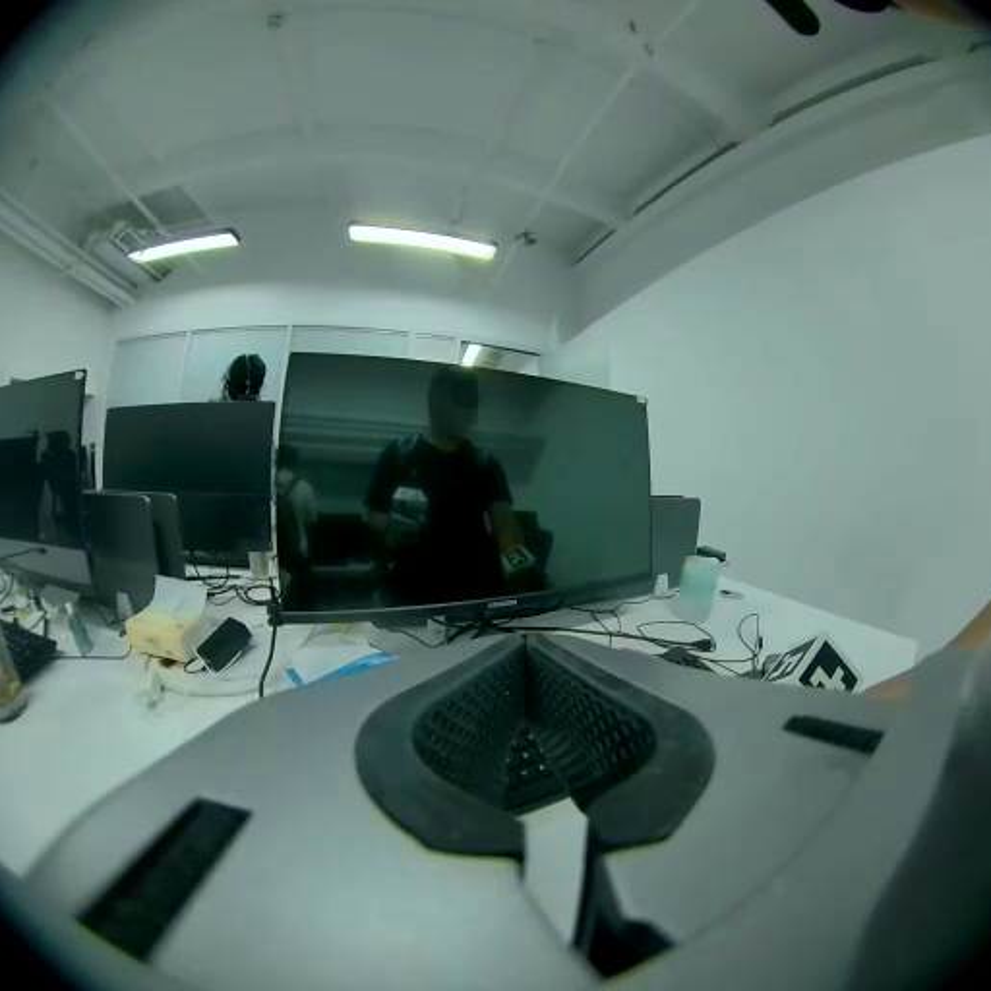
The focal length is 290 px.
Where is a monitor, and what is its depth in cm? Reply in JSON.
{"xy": [436, 490], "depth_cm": 39.8}
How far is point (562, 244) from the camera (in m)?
2.913
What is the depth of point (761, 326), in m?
1.270
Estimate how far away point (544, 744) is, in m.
0.089
